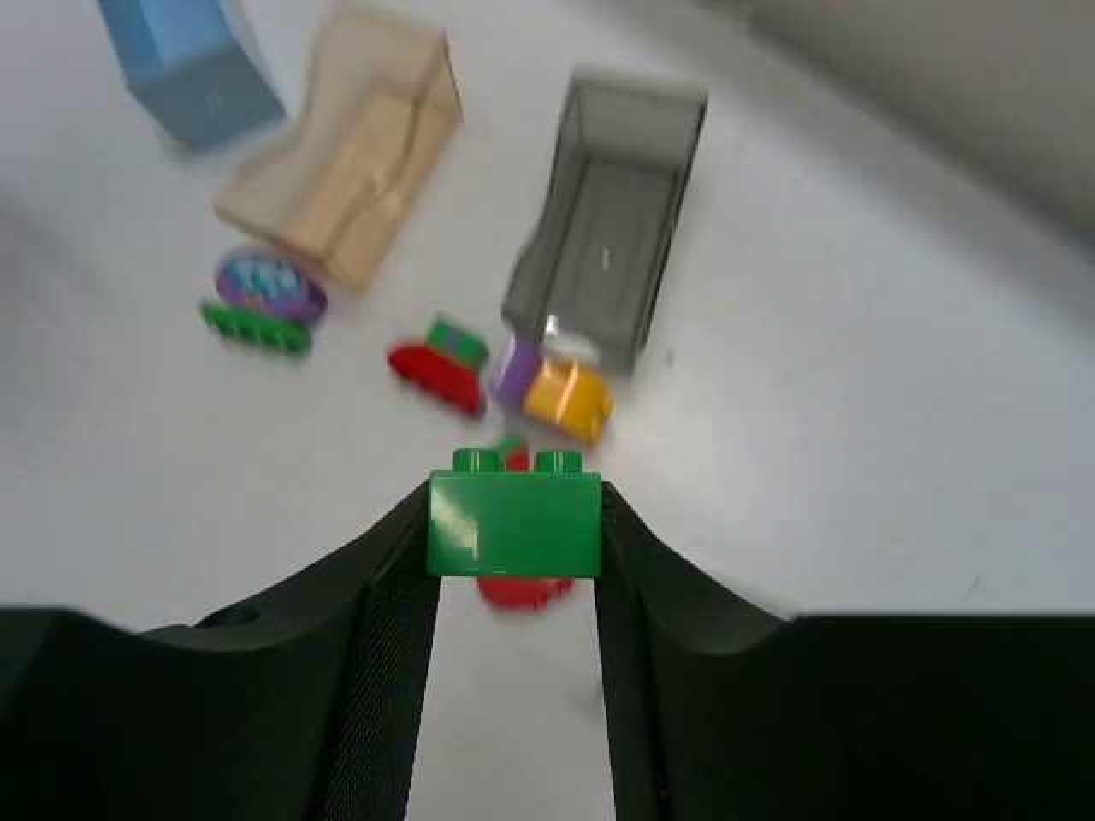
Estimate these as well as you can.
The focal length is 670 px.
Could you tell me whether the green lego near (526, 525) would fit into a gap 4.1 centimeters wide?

yes

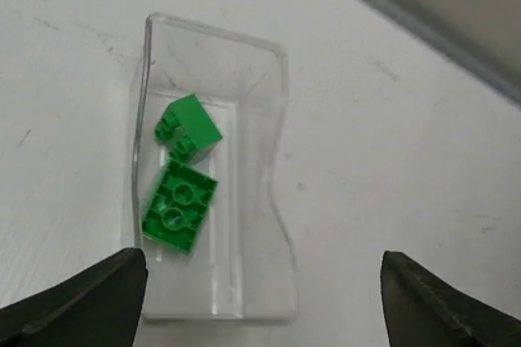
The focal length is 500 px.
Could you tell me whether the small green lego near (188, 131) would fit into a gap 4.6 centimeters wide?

yes

